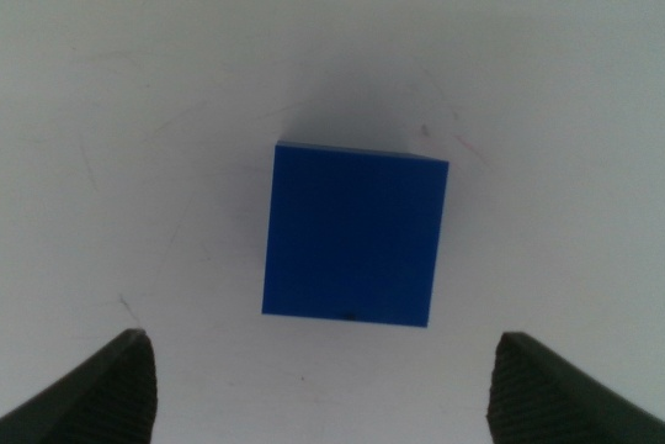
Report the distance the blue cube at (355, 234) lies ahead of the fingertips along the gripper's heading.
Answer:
Around 2.1 inches.
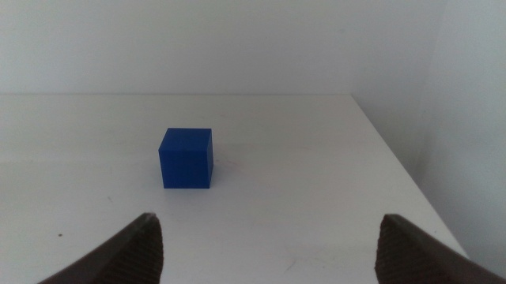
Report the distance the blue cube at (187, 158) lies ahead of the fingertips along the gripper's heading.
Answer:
Around 10.0 inches.
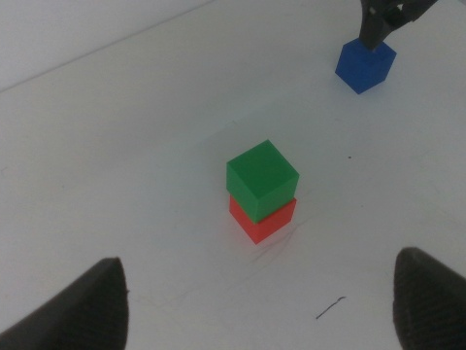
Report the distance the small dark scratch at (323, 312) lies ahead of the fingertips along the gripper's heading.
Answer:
Around 10.6 inches.
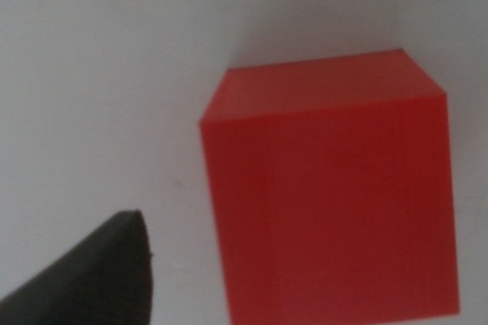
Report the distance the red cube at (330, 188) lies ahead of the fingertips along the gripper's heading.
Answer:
Around 0.3 inches.
